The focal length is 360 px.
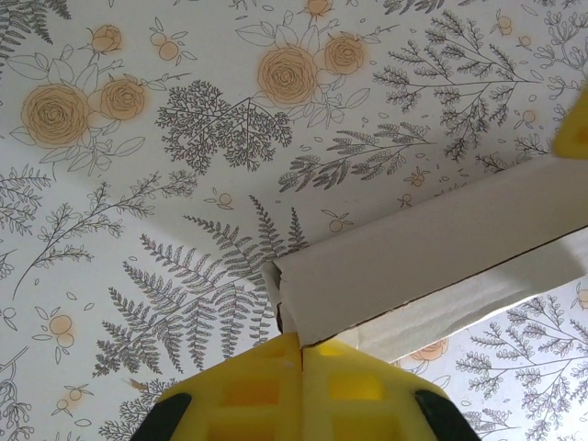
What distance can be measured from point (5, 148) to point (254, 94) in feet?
0.513

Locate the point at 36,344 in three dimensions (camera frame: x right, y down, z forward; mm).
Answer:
(-158, 74, 214)

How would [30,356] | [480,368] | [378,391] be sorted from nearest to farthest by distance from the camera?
1. [378,391]
2. [30,356]
3. [480,368]

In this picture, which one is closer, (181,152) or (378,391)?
(378,391)

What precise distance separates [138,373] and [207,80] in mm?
190

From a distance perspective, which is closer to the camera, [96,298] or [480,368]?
[96,298]

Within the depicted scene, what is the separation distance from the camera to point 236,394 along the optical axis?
7.3 cm

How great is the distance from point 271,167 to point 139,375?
0.154 metres

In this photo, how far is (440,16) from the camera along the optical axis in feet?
0.815

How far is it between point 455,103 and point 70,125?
0.832 ft

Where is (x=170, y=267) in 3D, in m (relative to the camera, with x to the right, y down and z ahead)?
(-0.079, 0.029, 0.224)

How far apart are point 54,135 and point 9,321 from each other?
116 millimetres

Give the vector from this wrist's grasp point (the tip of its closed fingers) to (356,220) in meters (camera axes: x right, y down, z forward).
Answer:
(0.037, -0.035, 0.143)

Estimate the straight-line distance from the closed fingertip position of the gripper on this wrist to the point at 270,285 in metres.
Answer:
0.130

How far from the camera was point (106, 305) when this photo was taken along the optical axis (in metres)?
0.219

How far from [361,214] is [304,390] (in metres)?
0.182

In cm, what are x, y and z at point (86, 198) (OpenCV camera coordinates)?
(-13.1, -1.4, 22.0)

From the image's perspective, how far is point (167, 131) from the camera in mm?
227

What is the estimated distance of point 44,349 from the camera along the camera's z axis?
0.704ft

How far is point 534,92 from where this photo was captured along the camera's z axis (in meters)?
0.253

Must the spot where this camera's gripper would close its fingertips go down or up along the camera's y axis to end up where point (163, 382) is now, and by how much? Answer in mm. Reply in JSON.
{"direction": "down", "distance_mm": 66}

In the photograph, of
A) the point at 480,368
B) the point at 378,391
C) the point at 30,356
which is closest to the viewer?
the point at 378,391

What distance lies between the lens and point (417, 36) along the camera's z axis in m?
0.246

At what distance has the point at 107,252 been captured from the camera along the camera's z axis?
221mm

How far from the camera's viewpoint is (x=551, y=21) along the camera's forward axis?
0.257 meters

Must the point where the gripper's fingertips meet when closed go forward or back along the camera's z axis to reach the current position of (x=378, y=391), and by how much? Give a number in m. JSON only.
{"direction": "back", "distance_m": 0.025}

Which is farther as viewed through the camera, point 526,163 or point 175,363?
point 526,163
